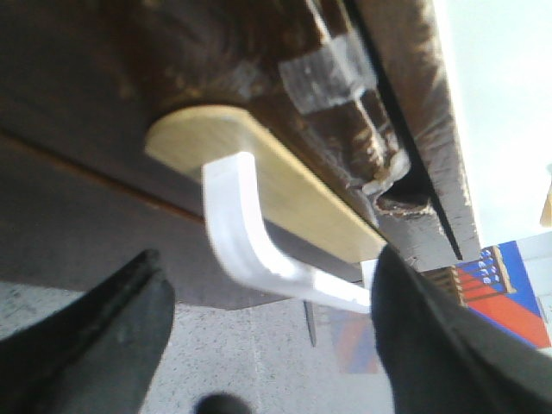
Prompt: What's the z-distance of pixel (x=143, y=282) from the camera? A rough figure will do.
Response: 10 centimeters, roughly.

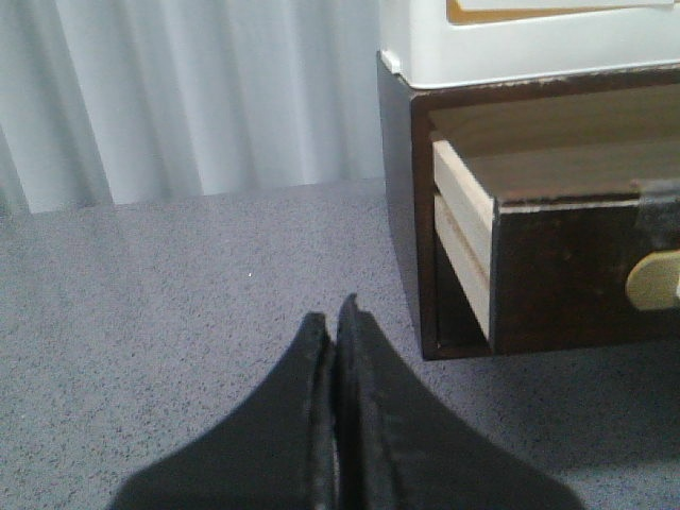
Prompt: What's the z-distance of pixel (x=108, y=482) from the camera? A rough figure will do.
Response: 34 centimeters, roughly.

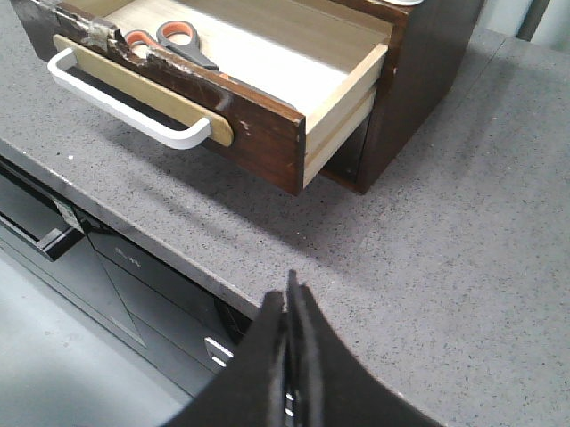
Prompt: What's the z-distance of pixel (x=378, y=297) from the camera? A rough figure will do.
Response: 41 centimeters, roughly.

